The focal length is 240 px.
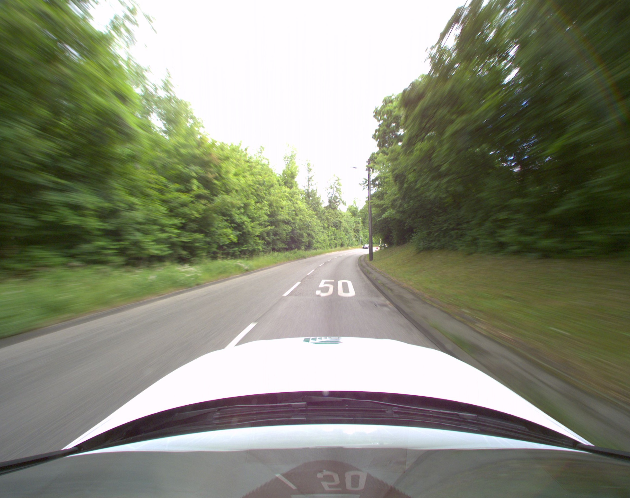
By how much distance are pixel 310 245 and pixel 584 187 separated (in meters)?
38.2

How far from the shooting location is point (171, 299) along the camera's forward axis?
22.5 ft

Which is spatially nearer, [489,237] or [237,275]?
[489,237]

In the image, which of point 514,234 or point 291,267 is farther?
point 291,267

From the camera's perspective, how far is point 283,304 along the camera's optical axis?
6.72m

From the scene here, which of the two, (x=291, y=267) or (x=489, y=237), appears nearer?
(x=489, y=237)

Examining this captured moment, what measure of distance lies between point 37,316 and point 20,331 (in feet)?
1.40

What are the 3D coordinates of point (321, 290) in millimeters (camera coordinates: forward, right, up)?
(8656, 63, -1571)

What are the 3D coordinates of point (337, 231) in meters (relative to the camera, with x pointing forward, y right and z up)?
(56.63, 4.39, 3.82)

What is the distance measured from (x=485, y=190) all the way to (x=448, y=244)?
5.20m

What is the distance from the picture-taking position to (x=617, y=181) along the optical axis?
3621 millimetres

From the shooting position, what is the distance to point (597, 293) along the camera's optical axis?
377 cm

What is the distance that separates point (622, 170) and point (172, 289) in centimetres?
1045

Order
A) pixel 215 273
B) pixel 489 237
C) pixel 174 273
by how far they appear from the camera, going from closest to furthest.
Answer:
pixel 489 237, pixel 174 273, pixel 215 273

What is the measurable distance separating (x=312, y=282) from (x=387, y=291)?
4.02 metres

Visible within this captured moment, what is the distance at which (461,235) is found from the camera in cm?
1117

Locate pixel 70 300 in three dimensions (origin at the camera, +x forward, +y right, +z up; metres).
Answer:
(4.81, -5.07, -1.07)

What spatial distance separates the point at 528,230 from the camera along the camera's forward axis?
5.87m

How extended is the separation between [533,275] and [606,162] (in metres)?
2.49

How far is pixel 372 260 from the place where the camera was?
884 inches

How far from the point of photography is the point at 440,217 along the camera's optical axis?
12.5 metres

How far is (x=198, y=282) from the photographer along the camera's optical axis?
8.95 meters

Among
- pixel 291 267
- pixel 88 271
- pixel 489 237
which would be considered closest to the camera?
pixel 88 271
